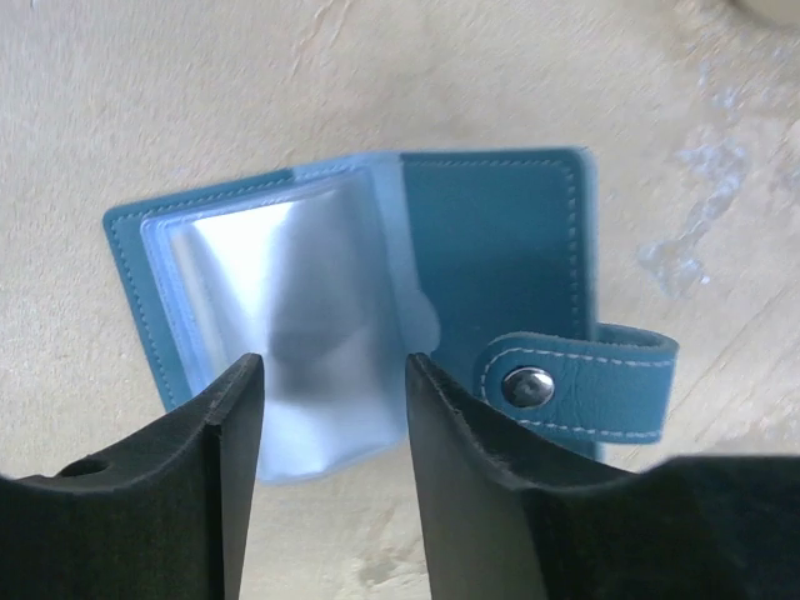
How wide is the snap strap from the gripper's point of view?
2.3 cm
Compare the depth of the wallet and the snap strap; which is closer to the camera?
the snap strap
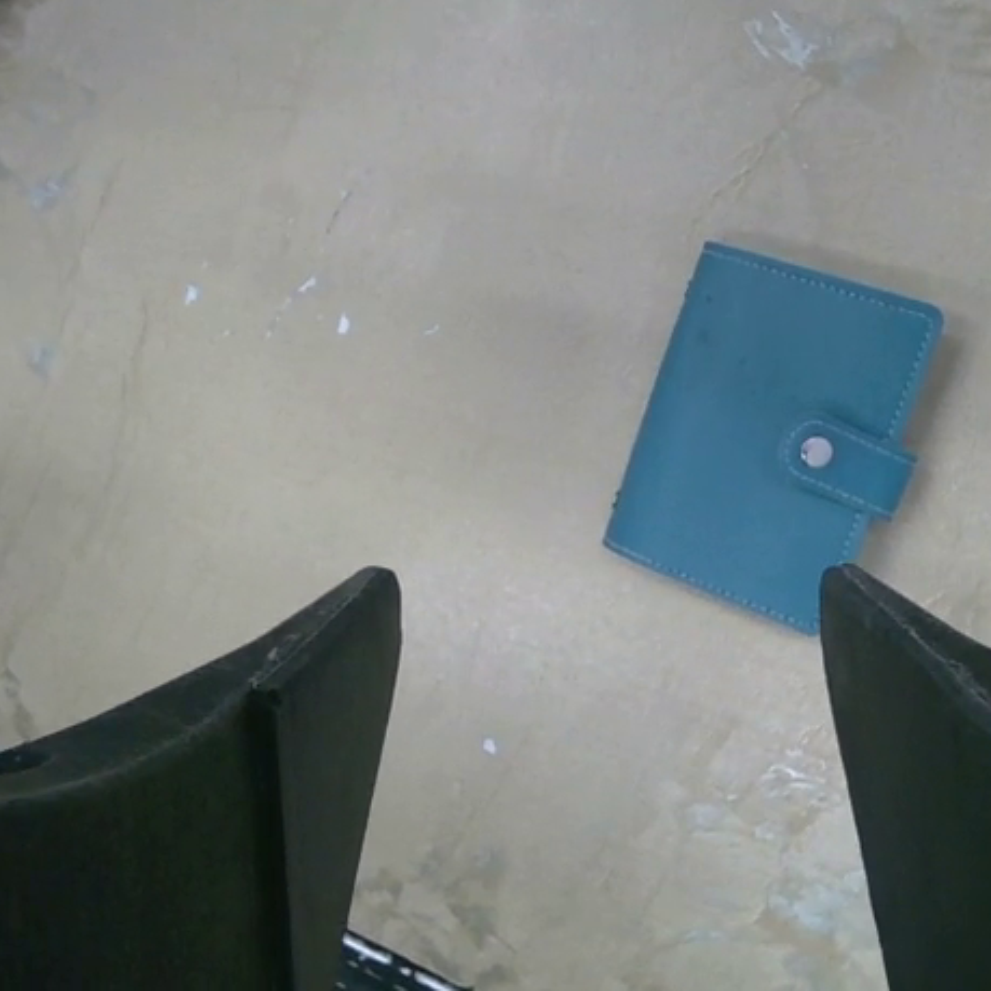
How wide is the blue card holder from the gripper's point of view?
8.3 cm
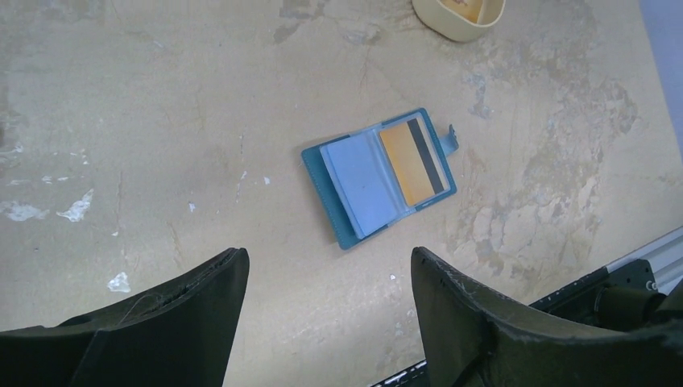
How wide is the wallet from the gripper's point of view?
10.1 cm
